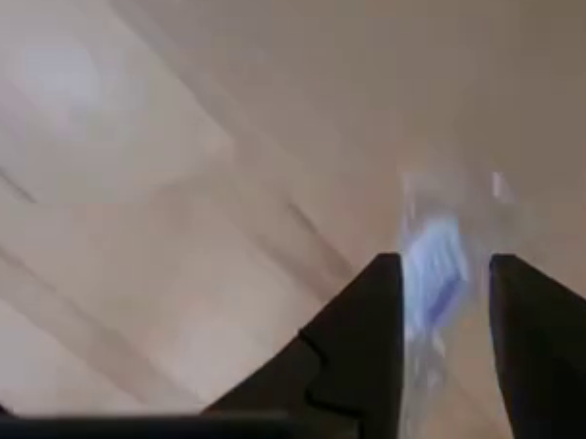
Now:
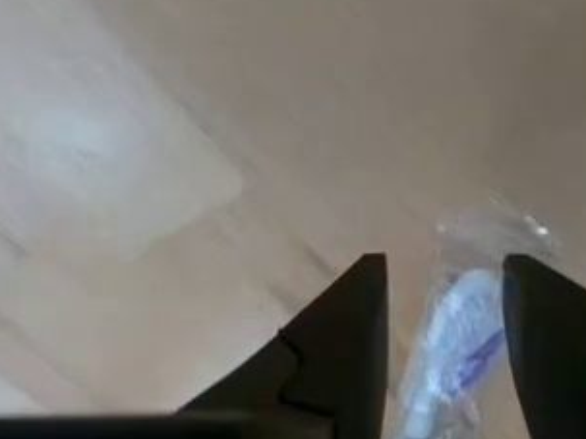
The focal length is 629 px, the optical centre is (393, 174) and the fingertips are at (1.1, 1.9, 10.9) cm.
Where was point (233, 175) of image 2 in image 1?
[220, 133]
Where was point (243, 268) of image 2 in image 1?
[231, 221]
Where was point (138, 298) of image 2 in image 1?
[134, 243]
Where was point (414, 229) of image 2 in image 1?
[390, 186]
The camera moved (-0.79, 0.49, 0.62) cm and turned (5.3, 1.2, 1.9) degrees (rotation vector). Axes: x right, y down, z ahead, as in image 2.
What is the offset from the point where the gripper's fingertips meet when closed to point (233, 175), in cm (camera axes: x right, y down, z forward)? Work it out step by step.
Match in image 1: (220, 133)
Lens distortion: small
Corrected for the turn = (220, 133) rotated by (-5.3, -1.2, -1.9) degrees = (206, 197)
Parallax in x = 206 - 233 = -27 px
Pixels from centre = 206 - 393 = -187 px
Depth = (focal length · move right - pixels from centre · move ahead) / parallax = (629 · (-0.79) - (-187) · 0.62) / (-27) = (-496.91 - (-115.94)) / (-27) = -380.97 / (-27) = 14.1 cm
Right of the camera = (x - centre x) · depth / focal length = (233 - 393) · 14.1 / 629 = -3.6 cm
Down from the camera = (y - centre y) · depth / focal length = (175 - 174) · 14.1 / 629 = 0.0 cm
From the fingertips = (right, down, depth) - fingertips = (-3.6, 0.0, 14.1) - (1.1, 1.9, 10.9) = (-4.7, -1.9, 3.2) cm
Is that point where the fingertips would close? no
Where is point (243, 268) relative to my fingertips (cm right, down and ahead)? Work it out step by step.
Match in image 1: (231, 221)
Lens distortion: small, but there's too little parallax to triangulate reliably
Estimated depth ≈ 14.8 cm
Right of the camera = (x - centre x) · depth / focal length = (243 - 393) · 14.8 / 629 = -3.5 cm
Down from the camera = (y - centre y) · depth / focal length = (268 - 174) · 14.8 / 629 = 2.2 cm
From the fingertips = (right, down, depth) - fingertips = (-3.5, 2.2, 14.8) - (1.1, 1.9, 10.9) = (-4.6, 0.3, 3.9) cm
Is that point where the fingertips would close? no
